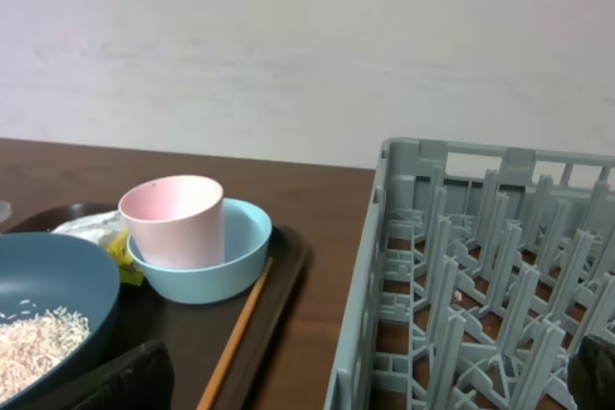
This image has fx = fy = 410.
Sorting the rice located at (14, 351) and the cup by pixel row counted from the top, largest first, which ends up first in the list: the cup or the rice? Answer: The rice.
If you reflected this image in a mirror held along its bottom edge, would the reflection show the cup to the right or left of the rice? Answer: Right.
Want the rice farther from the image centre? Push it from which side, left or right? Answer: Right.
